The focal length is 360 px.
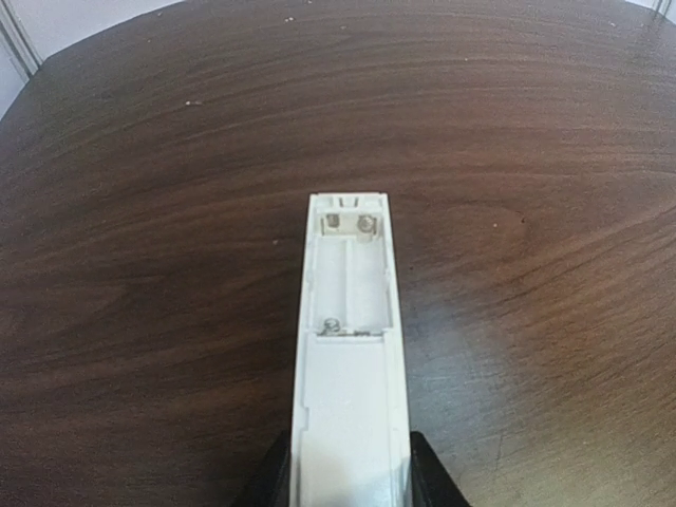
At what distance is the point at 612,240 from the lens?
0.475 ft

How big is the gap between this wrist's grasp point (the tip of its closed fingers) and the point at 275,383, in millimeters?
40

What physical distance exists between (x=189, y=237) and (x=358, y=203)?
0.081 metres

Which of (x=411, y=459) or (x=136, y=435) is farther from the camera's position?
(x=136, y=435)

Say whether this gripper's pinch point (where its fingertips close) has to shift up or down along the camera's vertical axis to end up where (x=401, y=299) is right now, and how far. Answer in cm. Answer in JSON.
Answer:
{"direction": "up", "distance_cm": 3.9}

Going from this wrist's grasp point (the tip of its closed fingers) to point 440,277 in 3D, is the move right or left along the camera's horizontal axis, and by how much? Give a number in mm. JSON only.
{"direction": "right", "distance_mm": 36}

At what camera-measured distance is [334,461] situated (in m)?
0.075

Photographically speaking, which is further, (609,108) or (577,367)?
(609,108)

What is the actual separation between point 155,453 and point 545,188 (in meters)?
0.212

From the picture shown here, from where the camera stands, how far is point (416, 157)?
0.172 m

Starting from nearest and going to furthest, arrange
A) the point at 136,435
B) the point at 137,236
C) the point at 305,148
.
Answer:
the point at 136,435 < the point at 137,236 < the point at 305,148

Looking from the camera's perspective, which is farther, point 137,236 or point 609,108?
point 609,108

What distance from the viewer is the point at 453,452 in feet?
0.349

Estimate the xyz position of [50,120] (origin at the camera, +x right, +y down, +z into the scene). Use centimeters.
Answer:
(-27.0, -13.0, 22.8)

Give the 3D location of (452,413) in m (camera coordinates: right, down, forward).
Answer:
(0.037, 0.052, 0.113)

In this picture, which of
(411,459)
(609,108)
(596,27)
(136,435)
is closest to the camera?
(411,459)

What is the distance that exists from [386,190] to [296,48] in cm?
16.2

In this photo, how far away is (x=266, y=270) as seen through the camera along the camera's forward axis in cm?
14.4

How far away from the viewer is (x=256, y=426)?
11.4 cm

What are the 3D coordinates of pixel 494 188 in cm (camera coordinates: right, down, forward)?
(7.2, -3.7, 16.1)

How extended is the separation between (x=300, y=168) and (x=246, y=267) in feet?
0.192

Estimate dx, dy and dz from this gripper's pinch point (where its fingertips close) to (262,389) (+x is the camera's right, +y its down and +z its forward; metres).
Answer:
(-0.031, -0.008, 0.027)

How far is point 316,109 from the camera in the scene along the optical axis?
0.195m

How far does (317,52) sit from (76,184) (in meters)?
0.192

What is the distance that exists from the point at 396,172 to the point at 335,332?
96 millimetres

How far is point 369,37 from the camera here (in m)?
0.243

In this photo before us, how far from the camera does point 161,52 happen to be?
0.262 meters
